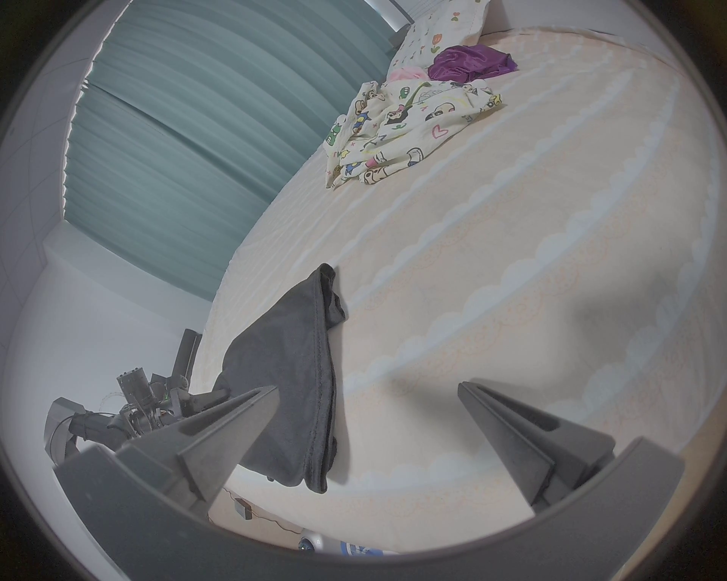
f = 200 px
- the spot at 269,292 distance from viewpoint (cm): 37.9
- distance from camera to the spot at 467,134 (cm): 17.9
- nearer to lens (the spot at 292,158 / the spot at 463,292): spot at 463,292
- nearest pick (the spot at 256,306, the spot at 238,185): spot at 256,306
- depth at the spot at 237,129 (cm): 101.4
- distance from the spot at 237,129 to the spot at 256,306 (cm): 151.4
